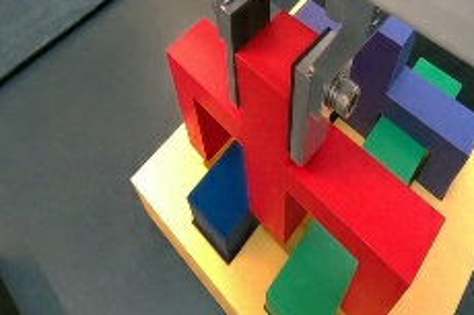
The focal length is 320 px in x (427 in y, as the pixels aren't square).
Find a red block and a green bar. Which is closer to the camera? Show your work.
Red block: at (382, 223), depth ≈ 13.8 cm
Green bar: at (306, 297), depth ≈ 19.2 cm
Comparison: 13.8 < 19.2
Closer: red block
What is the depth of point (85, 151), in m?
0.337
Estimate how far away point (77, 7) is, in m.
0.406
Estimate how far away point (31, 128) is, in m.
0.350
